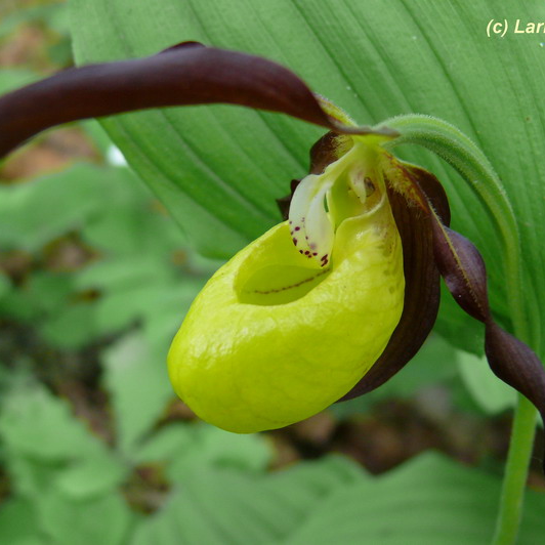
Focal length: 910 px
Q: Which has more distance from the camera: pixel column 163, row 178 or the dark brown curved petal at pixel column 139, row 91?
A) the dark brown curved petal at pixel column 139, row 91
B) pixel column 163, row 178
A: B
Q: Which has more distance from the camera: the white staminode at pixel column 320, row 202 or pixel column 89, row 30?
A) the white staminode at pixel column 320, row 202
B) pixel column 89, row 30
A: B
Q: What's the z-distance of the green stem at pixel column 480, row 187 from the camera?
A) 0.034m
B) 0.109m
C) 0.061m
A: B
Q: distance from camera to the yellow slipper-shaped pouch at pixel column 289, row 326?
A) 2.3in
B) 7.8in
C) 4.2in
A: C
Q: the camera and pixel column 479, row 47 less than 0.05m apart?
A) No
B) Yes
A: A
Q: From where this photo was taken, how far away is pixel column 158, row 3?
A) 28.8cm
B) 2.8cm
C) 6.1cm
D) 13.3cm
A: D
